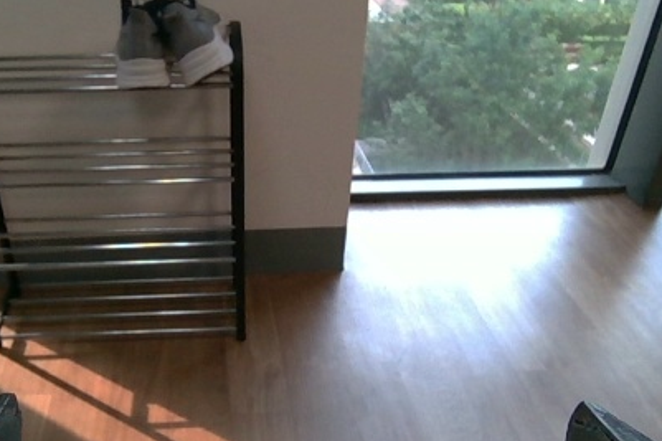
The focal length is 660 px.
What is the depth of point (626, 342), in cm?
120.0
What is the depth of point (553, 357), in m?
1.16
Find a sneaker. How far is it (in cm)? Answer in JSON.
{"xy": [139, 48], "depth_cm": 90.8}
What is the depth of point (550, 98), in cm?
162.6
